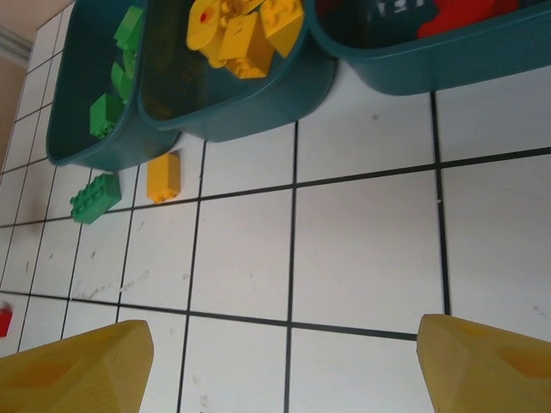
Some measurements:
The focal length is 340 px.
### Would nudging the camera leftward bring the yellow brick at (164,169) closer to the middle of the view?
yes

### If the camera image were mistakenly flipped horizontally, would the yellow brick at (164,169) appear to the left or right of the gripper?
right

